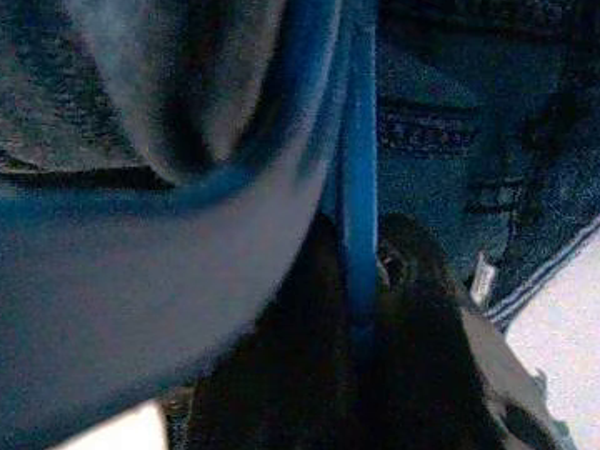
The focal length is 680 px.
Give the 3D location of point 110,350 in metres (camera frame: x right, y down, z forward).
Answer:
(-0.016, 0.011, 0.060)

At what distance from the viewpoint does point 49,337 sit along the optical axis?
54 mm

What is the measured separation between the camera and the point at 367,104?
74mm

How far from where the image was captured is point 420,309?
6.8 cm

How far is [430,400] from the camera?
6.1 centimetres

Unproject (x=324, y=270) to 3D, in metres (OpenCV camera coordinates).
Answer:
(0.002, 0.005, 0.071)

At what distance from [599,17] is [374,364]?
125 mm

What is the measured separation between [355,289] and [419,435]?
0.02 meters

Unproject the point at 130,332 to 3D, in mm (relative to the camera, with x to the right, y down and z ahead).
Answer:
(-15, 10, 61)

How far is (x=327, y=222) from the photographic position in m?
0.08

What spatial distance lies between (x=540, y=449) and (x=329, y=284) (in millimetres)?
24

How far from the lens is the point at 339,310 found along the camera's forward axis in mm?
68

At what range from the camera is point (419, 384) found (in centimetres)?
6.3

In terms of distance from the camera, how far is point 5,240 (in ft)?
0.17

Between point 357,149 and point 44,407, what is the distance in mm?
40

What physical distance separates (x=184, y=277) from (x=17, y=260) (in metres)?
0.02

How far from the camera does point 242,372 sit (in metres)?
0.07

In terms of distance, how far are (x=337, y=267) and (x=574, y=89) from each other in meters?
0.11
